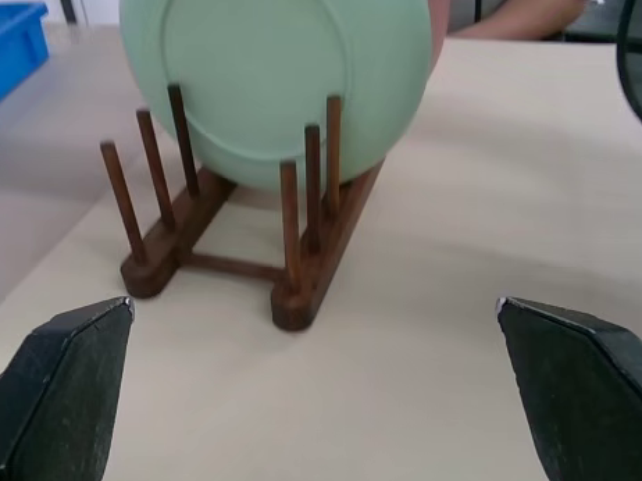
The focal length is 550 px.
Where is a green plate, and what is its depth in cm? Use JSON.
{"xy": [261, 35], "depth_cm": 29.0}
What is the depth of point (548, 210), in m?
0.35
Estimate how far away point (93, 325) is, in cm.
8.4
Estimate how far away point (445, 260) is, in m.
0.31
